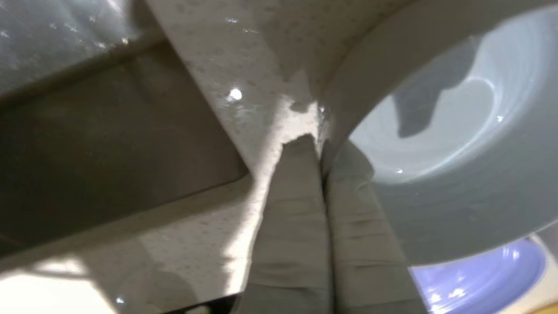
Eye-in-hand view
How far off is the point at column 261, row 170 from whoever took this picture? (Unit: cm)
=> Looks like 17.8 centimeters.
Estimate how far the point at column 137, row 258 lies from the point at column 215, row 202 in the physical scene. (Unit: cm)
=> Best guess: 6.9 centimeters.
Which one's further back, the point at column 137, row 258 or the point at column 41, row 32?
=> I'd go with the point at column 41, row 32.
In terms of depth, which comes first from the camera: the point at column 47, row 21 or the point at column 260, row 85?
=> Going with the point at column 260, row 85.
What is the depth value of the point at column 32, row 20? (Unit: cm)
=> Depth: 30.1 centimeters.
What's the camera's distance to the point at column 215, row 202? (Unit: cm)
=> Approximately 19.6 centimeters.
